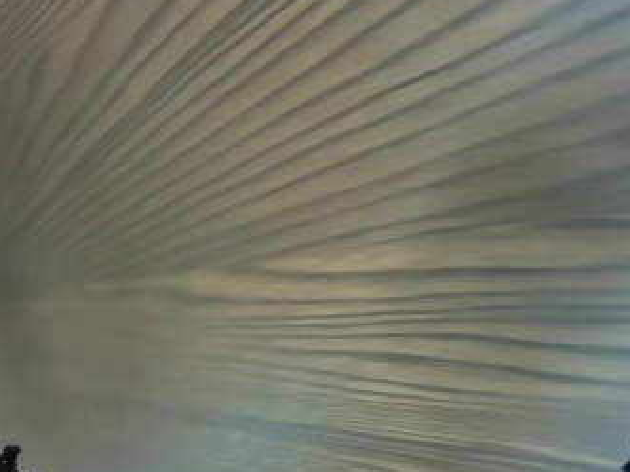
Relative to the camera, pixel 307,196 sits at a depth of 216 millimeters.
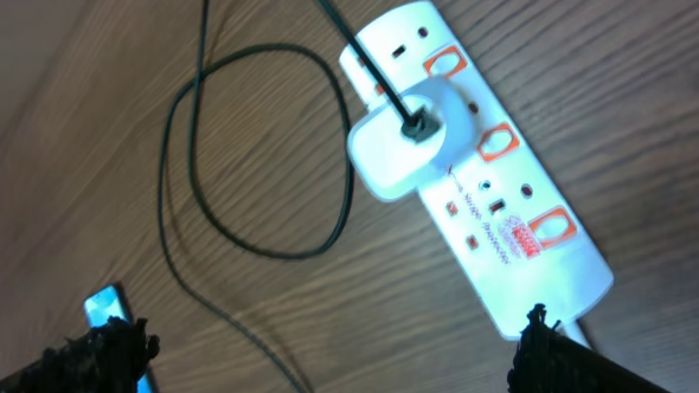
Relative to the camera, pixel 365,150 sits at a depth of 213 millimeters.
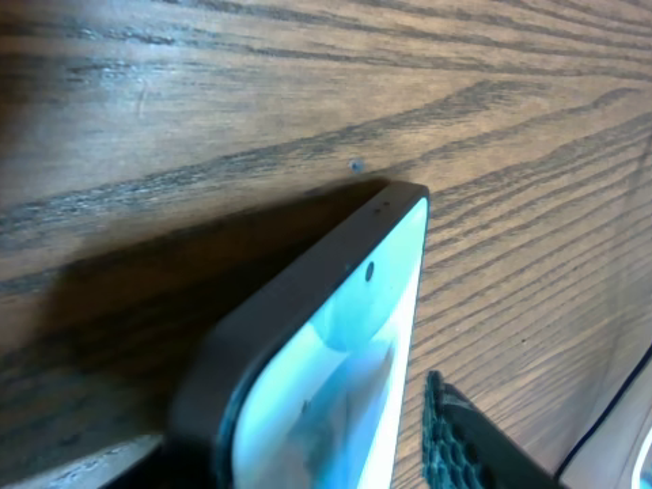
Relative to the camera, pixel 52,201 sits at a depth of 64 millimeters.
